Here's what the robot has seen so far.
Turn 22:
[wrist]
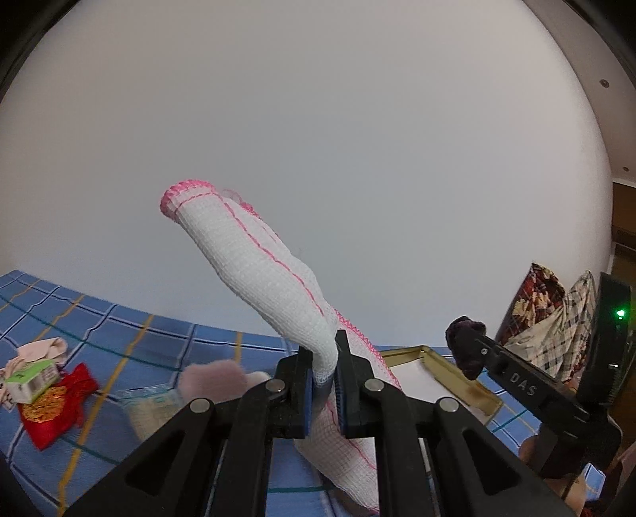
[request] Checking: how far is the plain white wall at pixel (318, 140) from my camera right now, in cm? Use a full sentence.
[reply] The plain white wall at pixel (318, 140) sits 30.4 cm from the camera.
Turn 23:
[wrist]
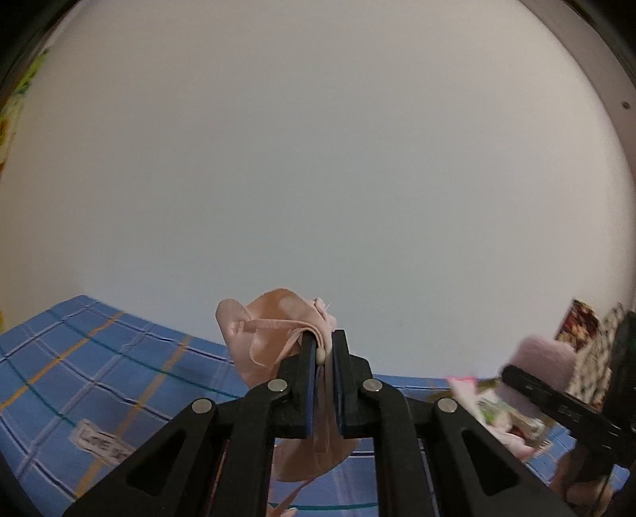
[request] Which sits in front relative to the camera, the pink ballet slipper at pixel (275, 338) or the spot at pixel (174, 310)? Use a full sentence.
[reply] The pink ballet slipper at pixel (275, 338) and the spot at pixel (174, 310) differ in depth, and the closer of them is the pink ballet slipper at pixel (275, 338).
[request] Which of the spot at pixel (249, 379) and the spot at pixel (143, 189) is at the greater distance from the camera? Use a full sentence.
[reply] Of the two, the spot at pixel (249, 379) and the spot at pixel (143, 189), the farther is the spot at pixel (143, 189).
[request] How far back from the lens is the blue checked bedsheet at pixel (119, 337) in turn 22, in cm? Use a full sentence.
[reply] The image puts the blue checked bedsheet at pixel (119, 337) in turn 22 at a depth of 25.4 cm.
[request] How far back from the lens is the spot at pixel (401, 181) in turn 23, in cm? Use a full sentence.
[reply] The spot at pixel (401, 181) in turn 23 has a depth from the camera of 38.2 cm.
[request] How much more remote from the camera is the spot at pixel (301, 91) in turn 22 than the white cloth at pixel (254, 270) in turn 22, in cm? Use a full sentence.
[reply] Along the optical axis, the spot at pixel (301, 91) in turn 22 is offset behind the white cloth at pixel (254, 270) in turn 22 by 19.3 cm.
